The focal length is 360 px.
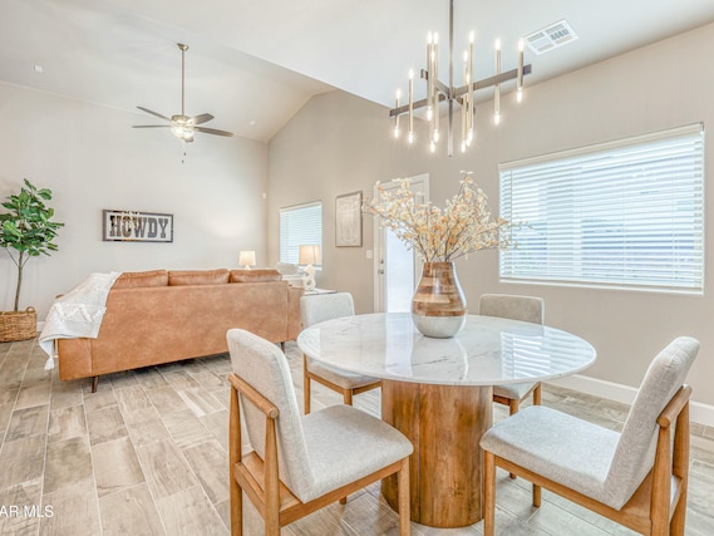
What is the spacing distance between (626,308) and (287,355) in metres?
3.20

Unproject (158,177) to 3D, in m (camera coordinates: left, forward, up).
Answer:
(3.29, 6.12, 1.50)

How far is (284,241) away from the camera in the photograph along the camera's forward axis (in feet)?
22.8

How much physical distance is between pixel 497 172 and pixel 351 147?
2409mm

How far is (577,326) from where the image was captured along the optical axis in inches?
117

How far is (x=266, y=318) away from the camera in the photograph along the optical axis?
3912 millimetres

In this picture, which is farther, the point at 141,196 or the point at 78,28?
the point at 141,196

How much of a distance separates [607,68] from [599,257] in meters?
1.47

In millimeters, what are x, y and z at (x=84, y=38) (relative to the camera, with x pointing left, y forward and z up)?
(3198, 4362, 2702)

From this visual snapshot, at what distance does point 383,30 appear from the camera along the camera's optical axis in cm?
278

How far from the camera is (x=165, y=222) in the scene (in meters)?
6.19

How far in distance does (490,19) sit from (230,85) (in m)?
4.27

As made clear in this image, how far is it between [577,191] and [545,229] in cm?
40

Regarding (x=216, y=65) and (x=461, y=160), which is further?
(x=216, y=65)

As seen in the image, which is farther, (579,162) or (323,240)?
(323,240)

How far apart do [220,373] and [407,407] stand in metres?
2.49

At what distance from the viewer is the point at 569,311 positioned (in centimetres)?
303

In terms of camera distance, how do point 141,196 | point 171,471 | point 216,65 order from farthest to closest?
point 141,196 → point 216,65 → point 171,471

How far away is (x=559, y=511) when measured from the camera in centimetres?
160

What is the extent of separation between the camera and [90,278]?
330cm

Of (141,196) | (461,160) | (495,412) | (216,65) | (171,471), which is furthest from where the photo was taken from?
(141,196)

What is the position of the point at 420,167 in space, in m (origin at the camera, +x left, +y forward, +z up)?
(-0.77, 4.28, 1.19)

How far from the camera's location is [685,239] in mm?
2437
